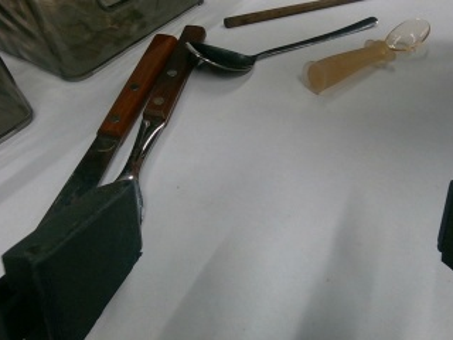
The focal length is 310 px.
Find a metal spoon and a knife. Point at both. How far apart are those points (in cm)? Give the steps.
Metal spoon: pixel (230, 60), depth ≈ 20.6 cm
Knife: pixel (115, 129), depth ≈ 15.8 cm
Gap across the image ≈ 7.6 cm
Depth gap = 20.6 - 15.8 = 4.8 cm
Straight-line distance = sqrt(gap across the image^2 + depth gap^2) = sqrt(7.6^2 + 4.8^2) = 9.0 cm
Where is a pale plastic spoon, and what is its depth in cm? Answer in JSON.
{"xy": [327, 71], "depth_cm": 19.8}
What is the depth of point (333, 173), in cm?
16.7
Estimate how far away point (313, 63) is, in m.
0.199
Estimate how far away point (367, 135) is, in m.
0.188
